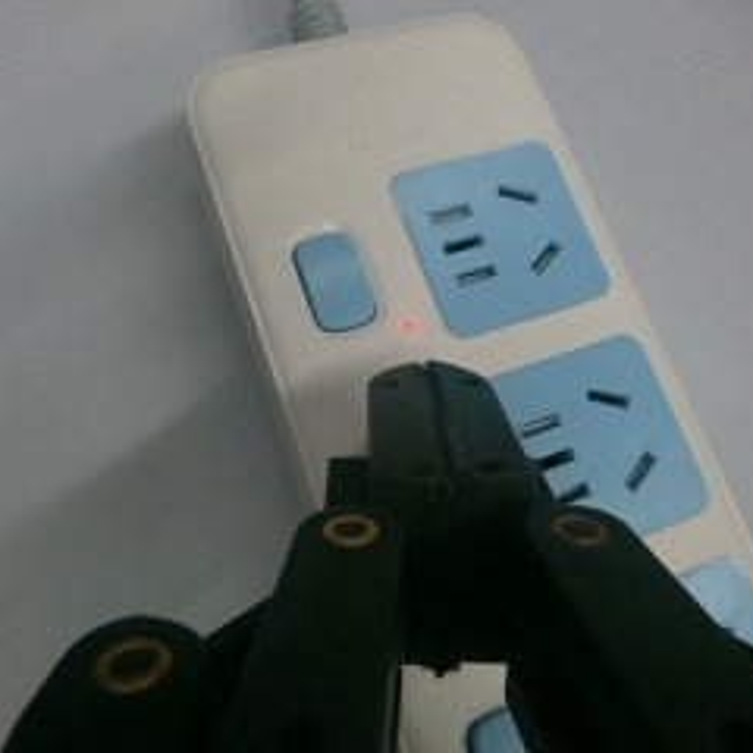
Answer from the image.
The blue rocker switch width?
0.012 meters
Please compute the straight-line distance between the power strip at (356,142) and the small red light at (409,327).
0.038 meters
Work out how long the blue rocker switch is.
0.018 meters
